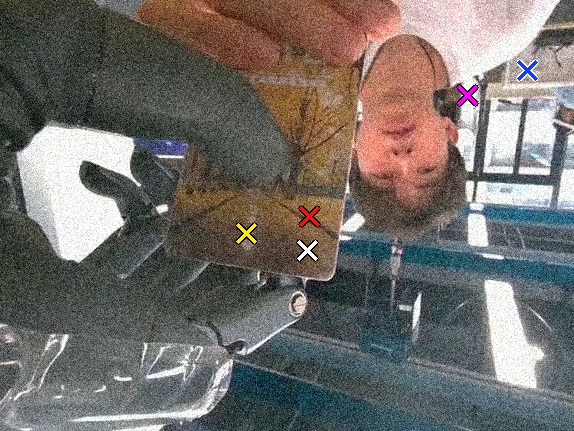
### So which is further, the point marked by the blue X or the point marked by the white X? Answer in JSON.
{"estimate": "point marked by the blue X"}

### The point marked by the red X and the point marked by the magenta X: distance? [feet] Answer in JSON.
{"estimate_ft": 6.5}

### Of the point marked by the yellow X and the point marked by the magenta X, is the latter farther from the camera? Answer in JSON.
{"estimate": true}

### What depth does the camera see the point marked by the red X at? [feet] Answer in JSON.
{"estimate_ft": 0.4}

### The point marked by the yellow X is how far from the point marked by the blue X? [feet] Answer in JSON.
{"estimate_ft": 9.1}

